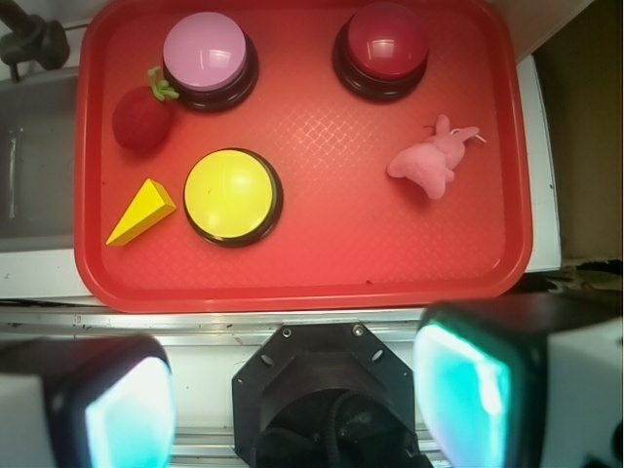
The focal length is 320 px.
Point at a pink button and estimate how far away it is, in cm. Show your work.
Pixel: (205, 54)
Edges: (163, 52), (247, 52)
Apparent size = 247 - 163 = 84 px
True size: about 7.2 cm
Depth = focal length * true size / apparent size = 320 * 7.2 / 84 = 27.4 cm
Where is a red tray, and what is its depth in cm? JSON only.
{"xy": [312, 283], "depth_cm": 28.9}
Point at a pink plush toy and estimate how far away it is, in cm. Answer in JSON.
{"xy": [432, 160], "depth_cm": 25.6}
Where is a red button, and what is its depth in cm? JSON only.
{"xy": [383, 44], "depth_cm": 26.4}
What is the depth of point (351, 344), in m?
0.27
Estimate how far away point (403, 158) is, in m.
0.27
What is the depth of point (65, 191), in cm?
29.1
